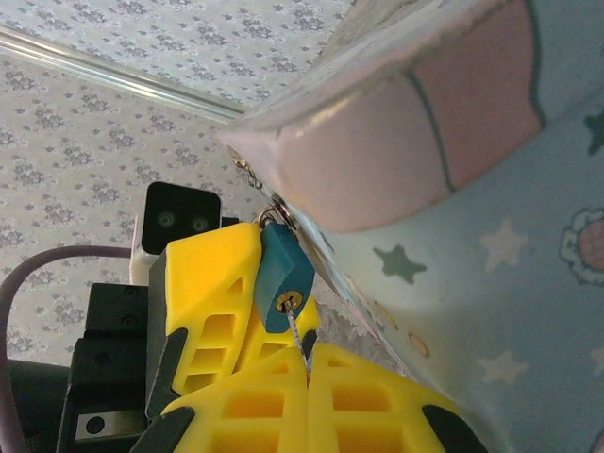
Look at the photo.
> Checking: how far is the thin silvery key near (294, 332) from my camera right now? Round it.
11 cm
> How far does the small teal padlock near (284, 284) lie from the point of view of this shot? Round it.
11 cm
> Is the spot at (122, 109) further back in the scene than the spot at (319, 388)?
yes
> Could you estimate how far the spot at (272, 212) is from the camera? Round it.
12 cm
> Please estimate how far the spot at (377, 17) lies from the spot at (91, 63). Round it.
61 cm
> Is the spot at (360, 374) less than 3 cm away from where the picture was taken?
no
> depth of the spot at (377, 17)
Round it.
38 cm
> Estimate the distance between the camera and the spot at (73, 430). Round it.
13 cm
